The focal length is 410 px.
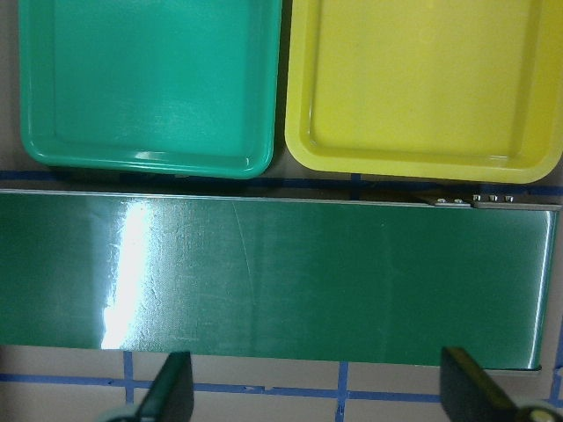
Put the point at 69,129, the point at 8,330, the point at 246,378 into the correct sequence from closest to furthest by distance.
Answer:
the point at 8,330 < the point at 69,129 < the point at 246,378

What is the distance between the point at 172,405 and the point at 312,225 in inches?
10.06

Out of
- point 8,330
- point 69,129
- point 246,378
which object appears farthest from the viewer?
point 246,378

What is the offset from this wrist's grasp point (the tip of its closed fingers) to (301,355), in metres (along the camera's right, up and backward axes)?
(0.005, -0.079, -0.227)

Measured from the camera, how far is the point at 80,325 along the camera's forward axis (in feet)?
1.282

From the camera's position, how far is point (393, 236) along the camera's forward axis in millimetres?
364

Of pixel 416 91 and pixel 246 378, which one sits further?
pixel 246 378

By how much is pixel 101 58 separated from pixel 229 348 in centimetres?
31.5

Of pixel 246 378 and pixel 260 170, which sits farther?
pixel 246 378

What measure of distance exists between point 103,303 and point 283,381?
0.702 ft

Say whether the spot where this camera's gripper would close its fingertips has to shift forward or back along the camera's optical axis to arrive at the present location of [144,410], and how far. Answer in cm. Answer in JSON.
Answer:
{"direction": "back", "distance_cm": 5.0}

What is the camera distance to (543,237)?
1.175 feet

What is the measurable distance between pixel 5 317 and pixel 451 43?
1.655 feet

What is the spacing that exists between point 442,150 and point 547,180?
0.367 ft

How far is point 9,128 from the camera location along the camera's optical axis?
0.429 metres

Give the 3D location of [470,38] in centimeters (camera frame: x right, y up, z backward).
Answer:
(18.2, 16.8, -39.6)

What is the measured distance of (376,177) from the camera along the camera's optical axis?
1.384ft

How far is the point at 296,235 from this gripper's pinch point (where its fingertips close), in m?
0.211

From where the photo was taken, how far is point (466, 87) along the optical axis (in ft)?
1.325

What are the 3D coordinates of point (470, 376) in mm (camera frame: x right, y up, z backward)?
(56, -50, -122)

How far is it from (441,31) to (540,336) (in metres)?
0.302

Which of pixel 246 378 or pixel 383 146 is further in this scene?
pixel 246 378

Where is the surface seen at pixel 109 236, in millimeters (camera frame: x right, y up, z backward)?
(-160, -23, -377)

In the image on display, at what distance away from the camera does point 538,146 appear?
1.290 ft

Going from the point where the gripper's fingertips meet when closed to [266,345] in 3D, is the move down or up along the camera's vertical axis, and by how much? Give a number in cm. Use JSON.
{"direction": "down", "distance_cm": 7.0}

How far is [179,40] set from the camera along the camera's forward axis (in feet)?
1.335

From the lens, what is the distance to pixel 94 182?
43.5 centimetres
